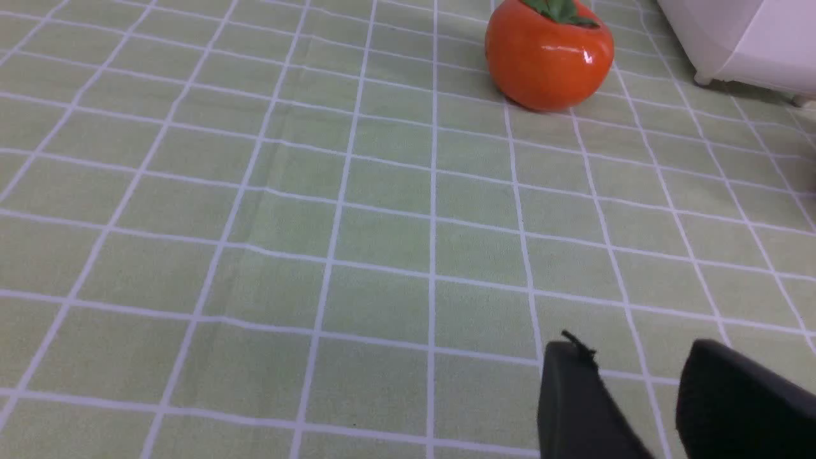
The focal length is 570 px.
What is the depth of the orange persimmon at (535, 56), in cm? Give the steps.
Physical span ~ 7.7 cm
Edges: (486, 56), (614, 56)
Span in the image = 614 - 486 = 128 px
Depth = focal length * physical span / span in the image = 570 * 7.7 / 128 = 34.3 cm
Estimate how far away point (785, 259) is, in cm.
33.8
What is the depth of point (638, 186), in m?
0.359
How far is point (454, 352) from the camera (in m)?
0.239
